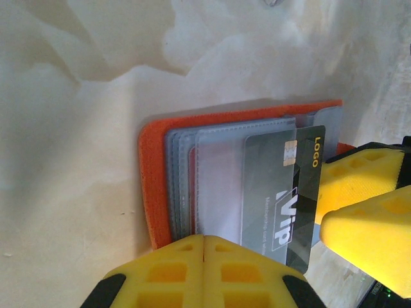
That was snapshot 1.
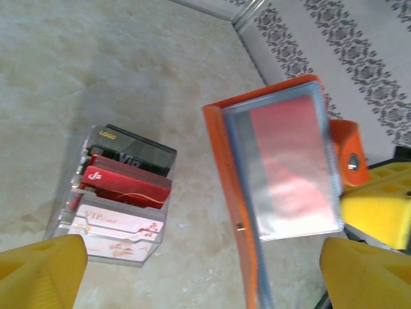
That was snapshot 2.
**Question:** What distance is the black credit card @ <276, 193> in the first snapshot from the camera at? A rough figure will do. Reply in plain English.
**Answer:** The camera is 11 centimetres from the black credit card @ <276, 193> in the first snapshot.

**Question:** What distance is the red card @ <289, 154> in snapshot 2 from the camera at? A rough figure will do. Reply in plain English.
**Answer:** About 15 centimetres.

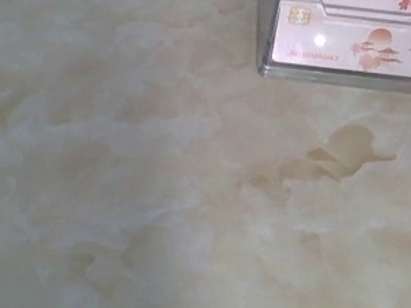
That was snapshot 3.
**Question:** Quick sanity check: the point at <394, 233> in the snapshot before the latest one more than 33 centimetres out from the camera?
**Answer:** no

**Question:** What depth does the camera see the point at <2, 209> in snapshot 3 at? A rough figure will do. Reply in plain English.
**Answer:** It's roughly 26 centimetres from the lens.

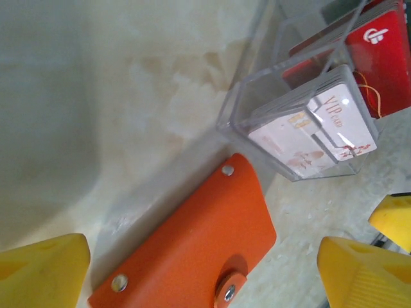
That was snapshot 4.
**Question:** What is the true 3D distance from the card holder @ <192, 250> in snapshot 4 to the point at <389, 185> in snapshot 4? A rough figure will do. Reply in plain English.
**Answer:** 49 centimetres or so.

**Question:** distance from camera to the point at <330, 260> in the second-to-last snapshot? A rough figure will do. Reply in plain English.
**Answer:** Close to 26 centimetres.

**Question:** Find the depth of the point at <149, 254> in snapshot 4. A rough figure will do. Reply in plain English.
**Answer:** About 11 centimetres from the camera.

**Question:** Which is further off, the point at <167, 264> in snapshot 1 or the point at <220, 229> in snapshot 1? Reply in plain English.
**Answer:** Probably the point at <220, 229> in snapshot 1.

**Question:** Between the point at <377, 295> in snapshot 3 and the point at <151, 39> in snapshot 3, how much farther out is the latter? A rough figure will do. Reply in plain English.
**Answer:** Estimated 7 centimetres.

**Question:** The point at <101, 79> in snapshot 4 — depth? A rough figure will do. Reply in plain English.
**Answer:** Close to 10 centimetres.

